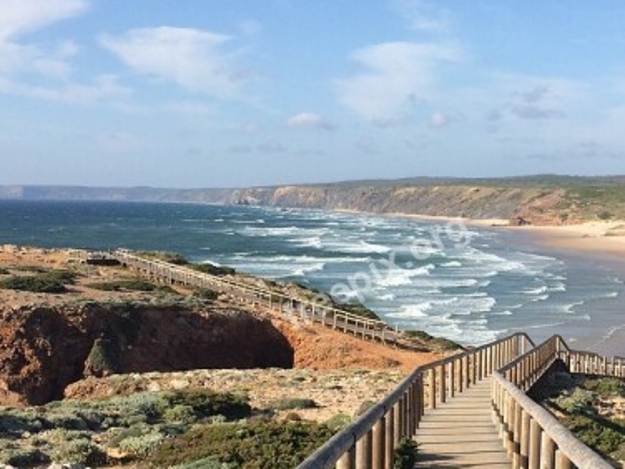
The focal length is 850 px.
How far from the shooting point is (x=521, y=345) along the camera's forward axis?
22.3 metres

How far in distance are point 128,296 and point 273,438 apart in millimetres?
19619

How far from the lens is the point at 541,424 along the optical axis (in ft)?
19.3

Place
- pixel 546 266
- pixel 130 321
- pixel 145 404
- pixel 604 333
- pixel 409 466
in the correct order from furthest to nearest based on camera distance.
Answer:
pixel 546 266, pixel 604 333, pixel 130 321, pixel 145 404, pixel 409 466

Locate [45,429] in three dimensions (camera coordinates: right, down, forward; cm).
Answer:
(-407, 304, 1338)

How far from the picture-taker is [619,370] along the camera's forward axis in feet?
83.6

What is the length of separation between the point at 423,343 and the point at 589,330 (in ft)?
40.9

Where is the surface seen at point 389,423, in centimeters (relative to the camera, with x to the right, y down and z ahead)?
(71, 174, 763)

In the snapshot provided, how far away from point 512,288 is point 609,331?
1731 cm

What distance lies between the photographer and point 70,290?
1204 inches

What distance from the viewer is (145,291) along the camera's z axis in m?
32.5

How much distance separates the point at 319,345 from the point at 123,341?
244 inches

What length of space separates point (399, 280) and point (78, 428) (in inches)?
1955

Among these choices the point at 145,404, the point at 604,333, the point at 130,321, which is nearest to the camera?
the point at 145,404

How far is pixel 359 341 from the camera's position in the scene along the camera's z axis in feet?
91.3

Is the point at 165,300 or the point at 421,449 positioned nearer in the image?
the point at 421,449

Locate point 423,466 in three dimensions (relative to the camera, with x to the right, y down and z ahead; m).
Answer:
(1.18, 2.49, 8.81)

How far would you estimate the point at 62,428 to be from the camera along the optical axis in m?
13.5

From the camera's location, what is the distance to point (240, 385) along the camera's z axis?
1921 centimetres

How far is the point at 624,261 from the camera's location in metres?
70.5

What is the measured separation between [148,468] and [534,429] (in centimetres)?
563

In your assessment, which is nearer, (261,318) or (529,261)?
(261,318)

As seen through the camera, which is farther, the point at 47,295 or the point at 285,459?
the point at 47,295
